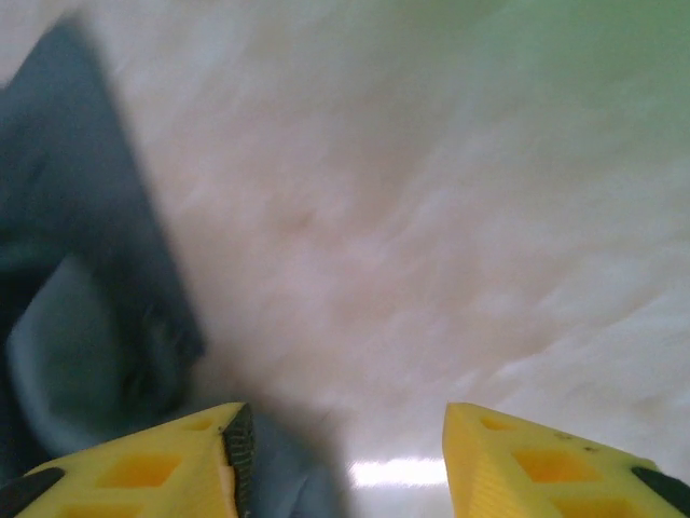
Depth-wise, which is further back, the spot at pixel (520, 19) or the spot at pixel (239, 210)? Use a full sentence. -> Between the spot at pixel (520, 19) and the spot at pixel (239, 210), the greater distance from the camera belongs to the spot at pixel (239, 210).
Please compute the straight-line distance between the spot at pixel (423, 392) and the spot at pixel (242, 93). Use a full sentence. -> A straight line from the spot at pixel (423, 392) to the spot at pixel (242, 93) would be 16.7 centimetres long.
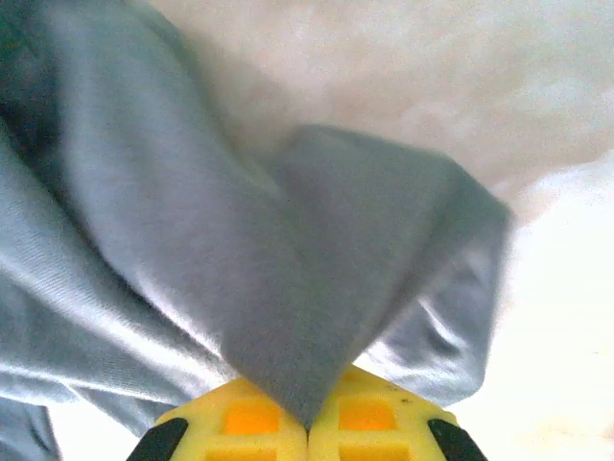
Please compute the straight-line distance between the spot at pixel (378, 265) and the spot at pixel (221, 101). Use a full sentence. -> A straight line from the spot at pixel (378, 265) to the spot at pixel (221, 101) would be 9.4 centimetres long.
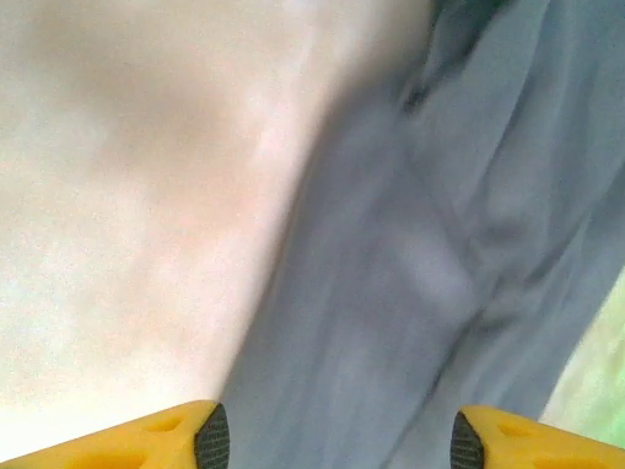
Please compute the straight-line distance between the spot at pixel (537, 37) and the spot at pixel (577, 292). Use a full sentence. -> A straight line from the spot at pixel (537, 37) to the spot at pixel (577, 292) would be 16.3 centimetres long.
